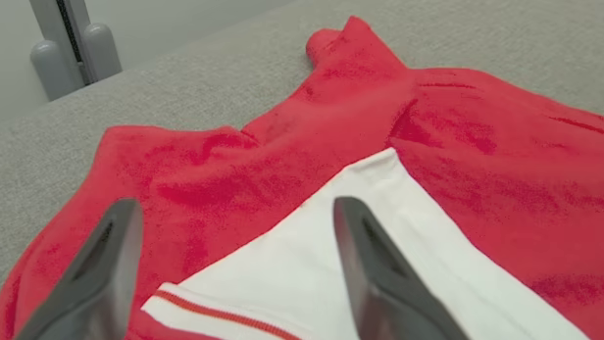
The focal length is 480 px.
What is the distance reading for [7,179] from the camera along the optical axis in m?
0.269

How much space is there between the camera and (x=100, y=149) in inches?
8.89

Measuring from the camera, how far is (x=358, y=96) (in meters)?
0.275

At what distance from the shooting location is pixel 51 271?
0.566ft

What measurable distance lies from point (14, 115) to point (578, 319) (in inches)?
26.13

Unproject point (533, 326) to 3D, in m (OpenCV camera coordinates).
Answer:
(0.087, 0.059, 0.189)

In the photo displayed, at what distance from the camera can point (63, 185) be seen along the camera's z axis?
10.34 inches

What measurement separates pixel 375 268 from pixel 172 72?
30.8 centimetres

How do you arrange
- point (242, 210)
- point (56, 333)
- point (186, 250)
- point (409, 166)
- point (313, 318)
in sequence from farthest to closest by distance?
point (409, 166)
point (242, 210)
point (186, 250)
point (313, 318)
point (56, 333)

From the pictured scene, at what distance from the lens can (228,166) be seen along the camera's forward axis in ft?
0.757

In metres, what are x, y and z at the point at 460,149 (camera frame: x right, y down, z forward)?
(0.087, -0.011, 0.278)

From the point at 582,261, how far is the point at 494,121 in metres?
0.092

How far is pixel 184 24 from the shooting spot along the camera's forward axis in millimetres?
725

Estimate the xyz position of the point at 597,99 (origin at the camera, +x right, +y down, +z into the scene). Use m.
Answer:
(0.186, -0.044, 0.321)

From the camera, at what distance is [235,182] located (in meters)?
0.227

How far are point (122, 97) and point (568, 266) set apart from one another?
283 millimetres

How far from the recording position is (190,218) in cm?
21.5

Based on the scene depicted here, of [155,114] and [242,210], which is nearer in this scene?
[242,210]

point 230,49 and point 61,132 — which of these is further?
point 230,49

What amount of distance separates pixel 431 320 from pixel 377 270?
13mm

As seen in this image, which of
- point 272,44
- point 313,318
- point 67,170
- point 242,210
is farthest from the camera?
point 272,44

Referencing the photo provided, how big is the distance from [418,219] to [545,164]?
8.5 cm

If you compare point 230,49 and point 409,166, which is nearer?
point 409,166
